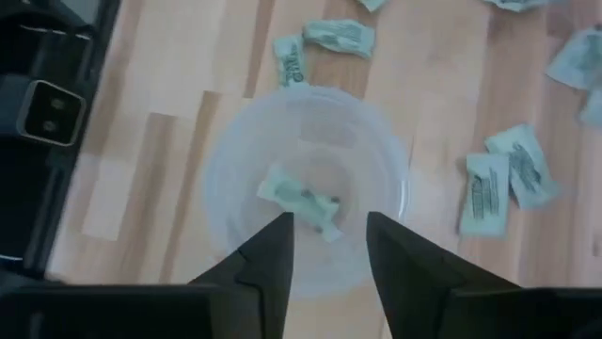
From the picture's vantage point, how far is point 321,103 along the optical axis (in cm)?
16.4

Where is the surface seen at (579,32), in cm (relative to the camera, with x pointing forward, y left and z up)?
(24.0, -22.0, 11.0)

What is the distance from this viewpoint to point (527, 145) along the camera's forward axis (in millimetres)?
231

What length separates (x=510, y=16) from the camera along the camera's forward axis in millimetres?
248

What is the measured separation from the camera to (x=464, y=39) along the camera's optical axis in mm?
249

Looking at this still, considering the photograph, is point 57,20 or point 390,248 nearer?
point 390,248

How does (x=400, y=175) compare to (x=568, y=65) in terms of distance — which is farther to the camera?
(x=568, y=65)

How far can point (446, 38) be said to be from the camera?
250 mm

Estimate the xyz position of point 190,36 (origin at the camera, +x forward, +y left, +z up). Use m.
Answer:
(0.268, 0.098, 0.119)

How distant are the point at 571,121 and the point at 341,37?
19.2cm

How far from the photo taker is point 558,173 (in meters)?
0.232

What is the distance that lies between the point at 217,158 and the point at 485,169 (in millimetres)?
198

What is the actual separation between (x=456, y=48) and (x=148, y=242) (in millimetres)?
301

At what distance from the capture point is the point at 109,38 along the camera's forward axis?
27.4 cm

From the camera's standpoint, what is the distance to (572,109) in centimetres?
23.6

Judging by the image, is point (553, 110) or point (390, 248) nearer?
point (390, 248)
